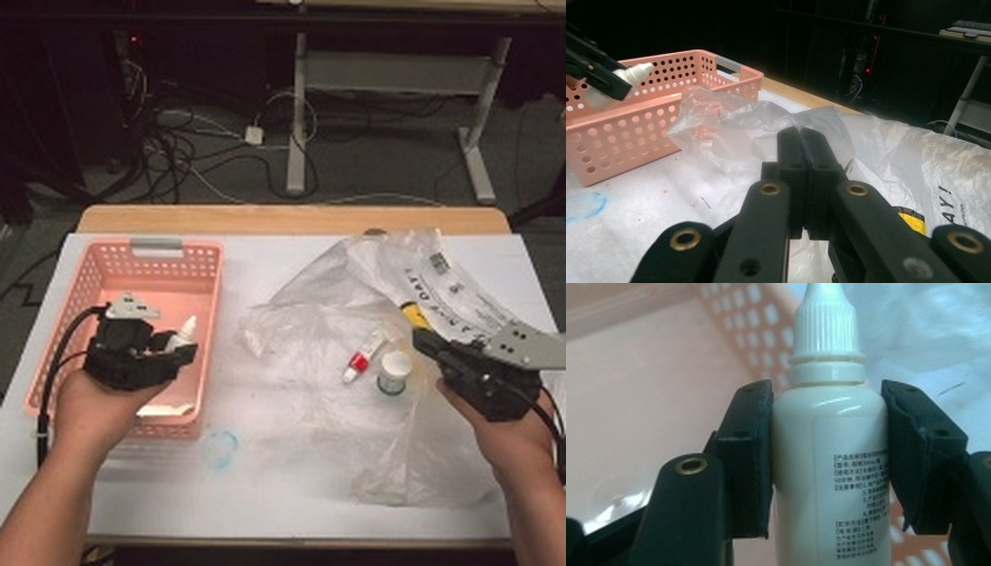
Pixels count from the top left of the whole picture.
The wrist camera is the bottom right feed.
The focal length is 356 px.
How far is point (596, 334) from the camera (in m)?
0.222
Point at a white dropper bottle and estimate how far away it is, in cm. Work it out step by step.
Position in the image: (833, 458)
Edge pixels: (775, 439), (887, 436)
Apparent size = sqrt((887 - 775)**2 + (439 - 436)**2) = 112 px
True size ~ 2.6 cm
Depth = focal length * true size / apparent size = 356 * 2.6 / 112 = 8.3 cm
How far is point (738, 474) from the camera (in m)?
0.070
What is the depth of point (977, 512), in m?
0.061
